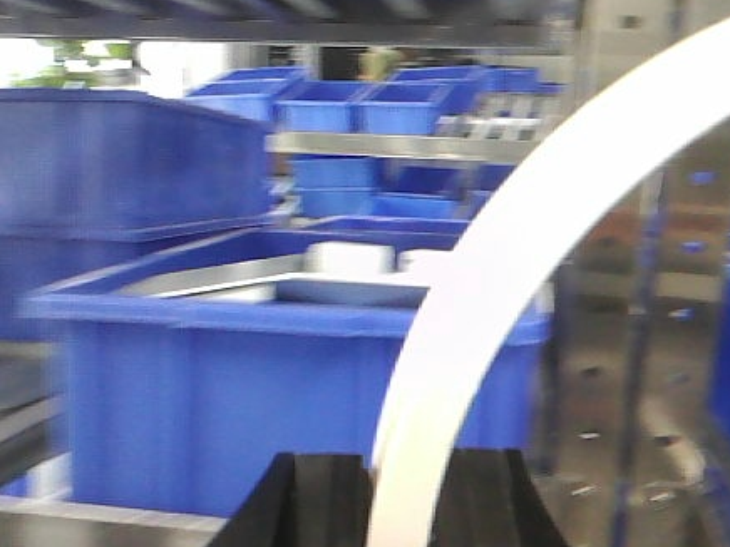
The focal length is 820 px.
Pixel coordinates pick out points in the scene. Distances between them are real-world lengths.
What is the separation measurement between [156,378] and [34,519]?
12.4cm

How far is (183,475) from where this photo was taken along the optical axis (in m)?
0.59

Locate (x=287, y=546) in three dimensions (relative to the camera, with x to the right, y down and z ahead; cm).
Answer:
(-0.9, 3.1, 9.5)

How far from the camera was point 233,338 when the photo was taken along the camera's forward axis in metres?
0.56

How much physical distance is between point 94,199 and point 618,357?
0.59 metres

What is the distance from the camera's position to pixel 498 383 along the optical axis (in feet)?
1.83

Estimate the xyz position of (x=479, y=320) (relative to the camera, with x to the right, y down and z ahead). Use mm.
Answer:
(14, 6, 103)

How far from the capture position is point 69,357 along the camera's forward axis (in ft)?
1.94

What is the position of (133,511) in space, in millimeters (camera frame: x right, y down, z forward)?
(-162, 166, 585)

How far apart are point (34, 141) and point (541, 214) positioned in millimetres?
911

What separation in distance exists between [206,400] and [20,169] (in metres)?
0.49

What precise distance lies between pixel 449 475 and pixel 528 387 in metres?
0.47

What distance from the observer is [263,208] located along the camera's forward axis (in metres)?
1.18

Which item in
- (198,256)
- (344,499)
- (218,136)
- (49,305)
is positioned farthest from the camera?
(218,136)

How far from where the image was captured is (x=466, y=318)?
104 mm

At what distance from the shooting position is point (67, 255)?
0.92 meters

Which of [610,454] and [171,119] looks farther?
[171,119]

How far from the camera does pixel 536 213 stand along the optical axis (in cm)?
10.4

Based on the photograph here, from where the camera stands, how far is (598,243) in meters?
0.58

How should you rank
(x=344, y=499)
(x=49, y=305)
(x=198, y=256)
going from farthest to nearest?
(x=198, y=256) → (x=49, y=305) → (x=344, y=499)

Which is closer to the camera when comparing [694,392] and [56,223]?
[694,392]

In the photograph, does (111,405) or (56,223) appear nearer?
(111,405)

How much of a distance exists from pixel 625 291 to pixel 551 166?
0.51 m
